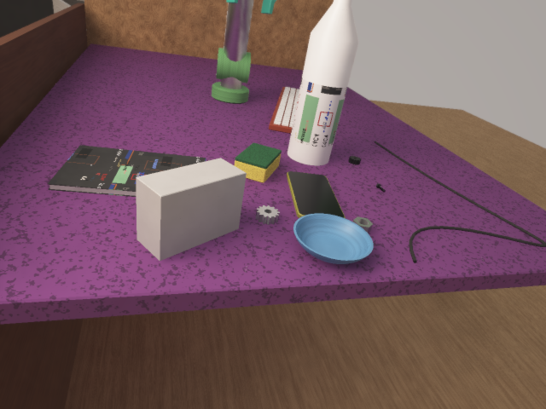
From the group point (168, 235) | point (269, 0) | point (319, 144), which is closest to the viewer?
point (168, 235)

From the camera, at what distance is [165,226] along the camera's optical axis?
1.365 ft

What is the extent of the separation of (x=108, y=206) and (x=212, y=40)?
122.6 centimetres

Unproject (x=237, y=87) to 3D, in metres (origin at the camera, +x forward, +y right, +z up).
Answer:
(1.047, -0.098, 0.324)

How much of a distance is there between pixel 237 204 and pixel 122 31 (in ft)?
4.178

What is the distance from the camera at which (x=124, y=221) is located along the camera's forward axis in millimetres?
491

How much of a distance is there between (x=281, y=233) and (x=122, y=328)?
1146mm

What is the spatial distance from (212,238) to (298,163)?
0.324m

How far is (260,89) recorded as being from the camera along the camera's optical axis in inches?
48.84

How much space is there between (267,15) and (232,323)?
1.256 metres

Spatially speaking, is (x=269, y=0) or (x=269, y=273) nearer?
(x=269, y=273)

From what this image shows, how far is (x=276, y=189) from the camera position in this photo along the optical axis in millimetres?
639

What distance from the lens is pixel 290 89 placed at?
124.8 cm

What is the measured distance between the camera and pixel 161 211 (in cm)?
40.2

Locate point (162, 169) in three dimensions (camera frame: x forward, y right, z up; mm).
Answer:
(612, -178, 56)

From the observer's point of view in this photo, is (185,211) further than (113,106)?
No

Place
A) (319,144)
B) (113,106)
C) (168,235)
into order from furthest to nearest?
(113,106) > (319,144) > (168,235)

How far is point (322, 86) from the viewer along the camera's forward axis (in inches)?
26.81

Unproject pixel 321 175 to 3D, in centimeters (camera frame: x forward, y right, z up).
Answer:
(69.8, 8.9, 5.3)

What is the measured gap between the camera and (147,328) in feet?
4.724

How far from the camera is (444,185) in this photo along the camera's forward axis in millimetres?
768

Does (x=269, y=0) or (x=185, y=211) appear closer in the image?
(x=185, y=211)

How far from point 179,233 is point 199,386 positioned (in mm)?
1024
